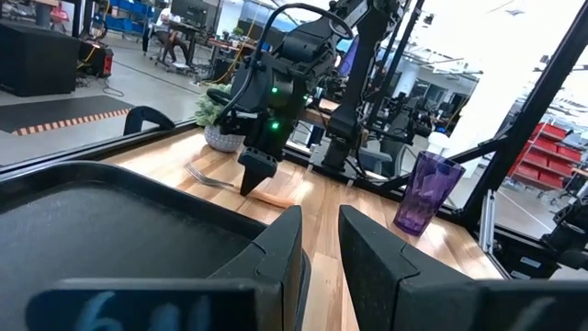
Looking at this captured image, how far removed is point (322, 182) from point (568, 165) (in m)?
5.66

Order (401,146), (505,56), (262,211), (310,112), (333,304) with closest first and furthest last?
(333,304) < (262,211) < (310,112) < (401,146) < (505,56)

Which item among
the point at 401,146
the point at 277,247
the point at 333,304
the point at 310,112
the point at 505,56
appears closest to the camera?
the point at 277,247

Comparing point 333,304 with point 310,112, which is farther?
point 310,112

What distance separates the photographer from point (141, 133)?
0.58m

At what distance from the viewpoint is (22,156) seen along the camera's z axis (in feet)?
6.26

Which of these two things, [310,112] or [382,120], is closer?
[310,112]

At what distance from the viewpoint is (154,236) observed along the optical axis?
1.143 feet

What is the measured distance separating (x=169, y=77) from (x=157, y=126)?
5009 mm

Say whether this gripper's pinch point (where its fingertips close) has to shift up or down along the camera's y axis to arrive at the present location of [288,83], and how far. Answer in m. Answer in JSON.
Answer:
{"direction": "up", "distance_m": 0.137}

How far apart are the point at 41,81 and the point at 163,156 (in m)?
3.28

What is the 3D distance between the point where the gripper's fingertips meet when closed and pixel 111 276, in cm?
26.4

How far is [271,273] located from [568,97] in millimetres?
6087

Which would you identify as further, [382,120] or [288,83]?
[382,120]

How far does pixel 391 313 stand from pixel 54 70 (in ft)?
12.72

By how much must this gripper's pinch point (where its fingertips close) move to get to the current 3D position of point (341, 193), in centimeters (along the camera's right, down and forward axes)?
(9.3, 3.9, 57.0)

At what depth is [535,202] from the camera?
475.2 cm

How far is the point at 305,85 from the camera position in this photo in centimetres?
44.5

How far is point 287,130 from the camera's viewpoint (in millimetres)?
462

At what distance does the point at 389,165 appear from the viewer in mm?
2024

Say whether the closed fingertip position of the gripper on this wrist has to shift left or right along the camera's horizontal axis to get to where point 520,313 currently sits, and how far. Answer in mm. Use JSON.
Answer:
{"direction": "right", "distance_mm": 18}

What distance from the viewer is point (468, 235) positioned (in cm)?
69.9

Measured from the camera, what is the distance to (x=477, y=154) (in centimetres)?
68.9

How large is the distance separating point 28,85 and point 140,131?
10.119 ft

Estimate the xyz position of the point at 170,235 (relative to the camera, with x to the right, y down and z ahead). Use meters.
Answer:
(-0.152, 0.082, 0.358)

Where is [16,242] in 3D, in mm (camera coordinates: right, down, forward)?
(-265, 70, 280)

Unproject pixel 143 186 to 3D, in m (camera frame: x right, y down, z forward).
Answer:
(-0.212, 0.025, 0.412)
